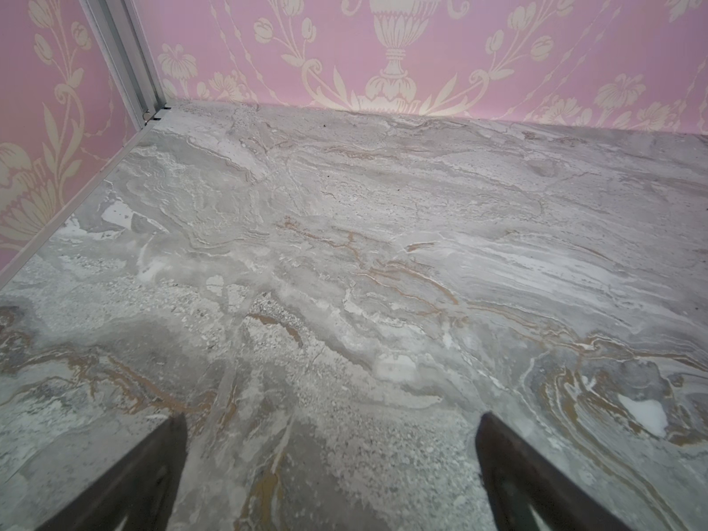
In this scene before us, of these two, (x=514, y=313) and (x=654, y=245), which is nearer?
(x=514, y=313)

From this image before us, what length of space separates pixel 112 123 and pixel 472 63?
17.43 inches

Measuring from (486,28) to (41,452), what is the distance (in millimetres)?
486

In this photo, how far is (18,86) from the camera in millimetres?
234

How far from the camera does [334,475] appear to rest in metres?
0.134

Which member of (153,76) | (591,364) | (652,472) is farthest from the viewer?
(153,76)

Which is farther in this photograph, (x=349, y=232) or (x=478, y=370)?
(x=349, y=232)

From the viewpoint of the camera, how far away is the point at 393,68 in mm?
369

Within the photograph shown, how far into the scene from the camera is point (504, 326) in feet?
0.630

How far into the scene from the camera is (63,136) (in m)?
0.279

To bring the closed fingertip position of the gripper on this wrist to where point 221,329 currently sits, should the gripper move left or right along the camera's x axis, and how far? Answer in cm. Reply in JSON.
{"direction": "left", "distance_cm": 7.2}

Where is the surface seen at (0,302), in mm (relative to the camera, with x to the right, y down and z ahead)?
(-218, 22, 166)

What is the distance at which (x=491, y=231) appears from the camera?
0.806 ft

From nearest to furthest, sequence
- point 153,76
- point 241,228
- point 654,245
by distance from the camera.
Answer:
point 241,228 < point 654,245 < point 153,76

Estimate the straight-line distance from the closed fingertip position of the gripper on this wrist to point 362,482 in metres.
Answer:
0.056

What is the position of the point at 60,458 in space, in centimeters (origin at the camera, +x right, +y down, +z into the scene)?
(-13.2, 8.1, 12.5)

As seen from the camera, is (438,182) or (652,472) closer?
(652,472)

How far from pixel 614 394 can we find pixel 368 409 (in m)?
0.133

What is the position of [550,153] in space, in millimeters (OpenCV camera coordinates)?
(207, -112, 333)

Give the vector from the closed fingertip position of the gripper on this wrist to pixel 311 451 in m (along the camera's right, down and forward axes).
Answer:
(-0.013, 0.032, 0.043)

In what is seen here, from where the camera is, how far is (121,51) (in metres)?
0.326

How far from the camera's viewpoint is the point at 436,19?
1.096 ft

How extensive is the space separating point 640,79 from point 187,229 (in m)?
0.526

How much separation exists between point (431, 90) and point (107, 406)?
0.429 metres

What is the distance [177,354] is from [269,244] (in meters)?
0.091

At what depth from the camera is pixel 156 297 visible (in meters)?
0.180

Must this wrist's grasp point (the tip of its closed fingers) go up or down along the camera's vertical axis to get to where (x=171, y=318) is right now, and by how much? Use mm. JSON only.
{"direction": "up", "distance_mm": 19}
